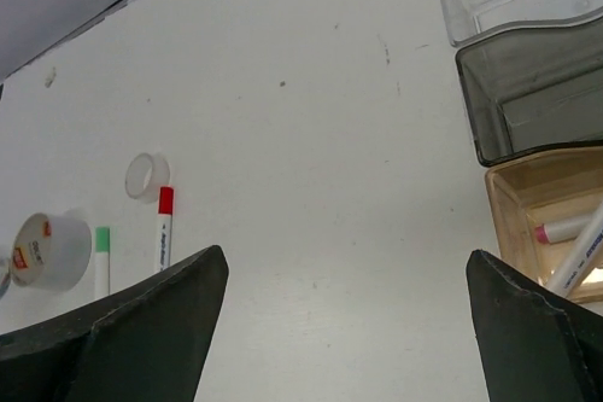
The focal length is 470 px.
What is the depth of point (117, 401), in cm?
8.6
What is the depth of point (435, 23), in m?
0.382
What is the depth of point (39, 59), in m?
0.745
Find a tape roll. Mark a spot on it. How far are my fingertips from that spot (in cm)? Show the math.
Where the fingertips would meet: at (345, 259), depth: about 14.9 cm
Tape roll: at (53, 244), depth: about 51.2 cm
Ahead = object depth - fingertip depth = 51.2 - 14.9 = 36.3 cm
Right of the fingertips: about -33.6 cm
Down from the fingertips: about 2.5 cm
Distance = sqrt(ahead^2 + right^2 + down^2) = sqrt(36.3^2 + (-33.6)^2 + 2.5^2) = 49.5 cm
